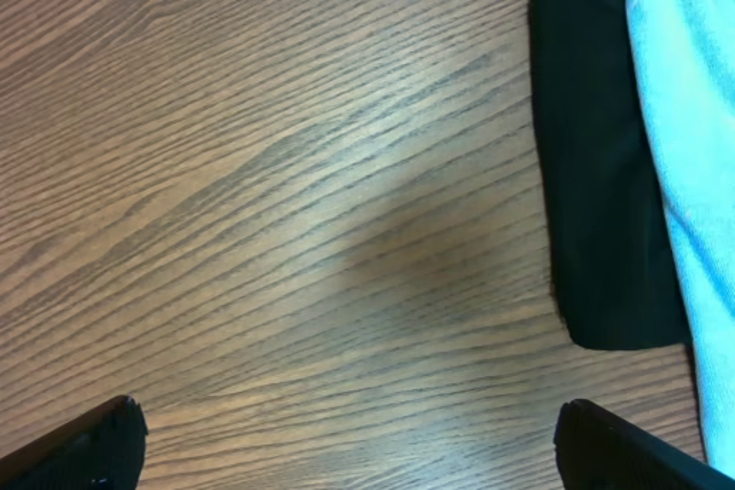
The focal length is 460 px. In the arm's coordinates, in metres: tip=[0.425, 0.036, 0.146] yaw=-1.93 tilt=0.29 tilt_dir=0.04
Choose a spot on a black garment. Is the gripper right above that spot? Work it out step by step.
Black garment: pixel (614, 271)
Going straight down, the gripper lands at: (383, 273)
Offset right in the picture: about 0.110 m
Offset up in the picture: about 0.007 m
Picture right, in the arm's axes = (cos(yaw), sin(yaw)) = (cos(-1.93), sin(-1.93)) = (-0.352, -0.936)
Picture up, in the arm's axes = (-sin(yaw), cos(yaw)) = (0.936, -0.352)
Move = offset right * picture right + offset up * picture up = 0.110 * (-0.352, -0.936) + 0.007 * (0.936, -0.352) = (-0.032, -0.105) m
Target = tip + move = (0.425, 0.036) + (-0.032, -0.105) = (0.393, -0.069) m
Length of the move = sqrt((-0.032)^2 + (-0.105)^2) = 0.110 m
Lined up (within 0.02 m)? 0.110 >= 0.02, so no
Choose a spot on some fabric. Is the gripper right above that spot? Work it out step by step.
Fabric: pixel (721, 49)
Going straight down, the gripper lands at: (383, 273)
Offset right in the picture: about 0.146 m
Offset up in the picture: about 0.107 m
Picture right, in the arm's axes = (cos(yaw), sin(yaw)) = (cos(-1.93), sin(-1.93)) = (-0.352, -0.936)
Picture up, in the arm's axes = (-sin(yaw), cos(yaw)) = (0.936, -0.352)
Move = offset right * picture right + offset up * picture up = 0.146 * (-0.352, -0.936) + 0.107 * (0.936, -0.352) = (0.049, -0.174) m
Target = tip + move = (0.425, 0.036) + (0.049, -0.174) = (0.474, -0.138) m
Length of the move = sqrt(0.049^2 + (-0.174)^2) = 0.181 m
Lined up (within 0.02 m)? 0.181 >= 0.02, so no
